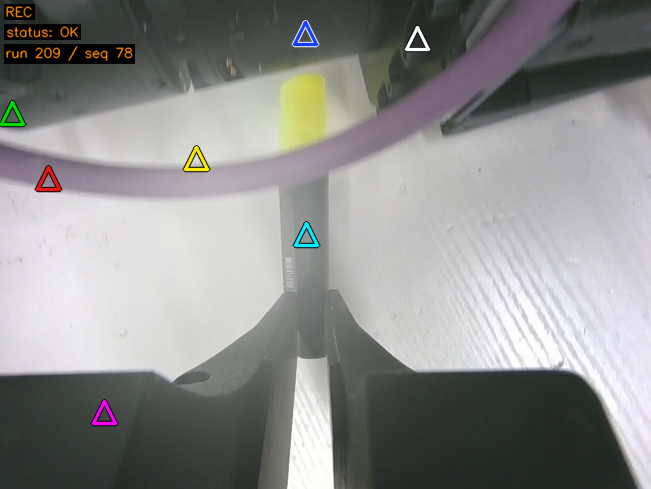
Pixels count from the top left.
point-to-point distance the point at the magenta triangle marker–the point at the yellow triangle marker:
0.159 m.
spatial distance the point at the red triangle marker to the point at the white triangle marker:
0.080 m.
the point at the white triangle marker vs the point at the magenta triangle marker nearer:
The point at the magenta triangle marker.
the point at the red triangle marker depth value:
0.075 m.
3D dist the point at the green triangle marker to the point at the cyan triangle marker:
0.086 m.
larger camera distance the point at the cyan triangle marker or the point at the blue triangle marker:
The point at the cyan triangle marker.
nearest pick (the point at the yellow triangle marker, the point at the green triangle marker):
The point at the green triangle marker.
